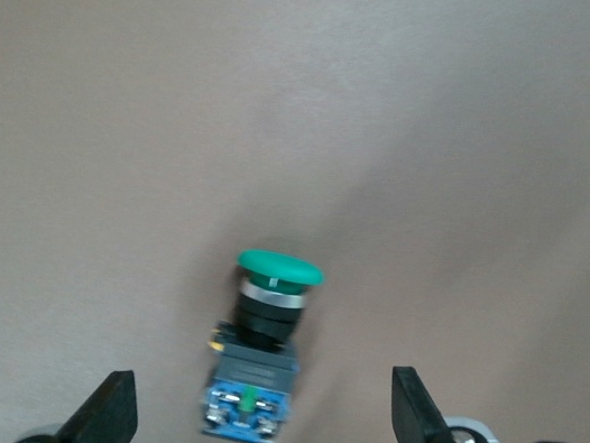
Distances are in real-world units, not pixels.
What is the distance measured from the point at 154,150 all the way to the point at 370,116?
0.346ft

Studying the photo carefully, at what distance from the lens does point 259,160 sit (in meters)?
0.208

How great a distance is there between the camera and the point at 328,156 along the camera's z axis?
8.32 inches

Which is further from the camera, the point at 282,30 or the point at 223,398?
the point at 282,30

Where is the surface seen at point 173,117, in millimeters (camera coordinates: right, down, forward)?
(-58, -49, 204)

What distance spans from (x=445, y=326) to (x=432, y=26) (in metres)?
0.151

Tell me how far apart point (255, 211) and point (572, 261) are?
0.541ft

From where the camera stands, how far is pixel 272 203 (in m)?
0.209

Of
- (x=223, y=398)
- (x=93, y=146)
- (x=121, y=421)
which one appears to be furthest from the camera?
(x=93, y=146)

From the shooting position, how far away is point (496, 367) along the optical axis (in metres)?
0.218

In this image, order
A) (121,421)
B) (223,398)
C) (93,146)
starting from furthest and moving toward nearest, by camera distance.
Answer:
(93,146) → (223,398) → (121,421)

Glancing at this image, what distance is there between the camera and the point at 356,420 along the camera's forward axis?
0.212 metres

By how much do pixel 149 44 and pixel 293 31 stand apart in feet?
0.226

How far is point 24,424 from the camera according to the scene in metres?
0.196

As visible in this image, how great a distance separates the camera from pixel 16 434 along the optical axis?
7.72 inches

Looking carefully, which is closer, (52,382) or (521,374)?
(52,382)

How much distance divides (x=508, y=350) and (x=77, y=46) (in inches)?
10.08

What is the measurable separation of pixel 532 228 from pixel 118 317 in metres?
0.208

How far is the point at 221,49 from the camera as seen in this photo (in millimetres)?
206

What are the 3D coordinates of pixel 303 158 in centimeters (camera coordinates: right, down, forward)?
(0.4, -3.0, 21.0)

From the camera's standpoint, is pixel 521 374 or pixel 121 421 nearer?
pixel 121 421

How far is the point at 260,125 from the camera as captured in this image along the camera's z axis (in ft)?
0.683

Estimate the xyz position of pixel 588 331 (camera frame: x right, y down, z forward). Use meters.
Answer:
(0.151, 0.057, 0.223)
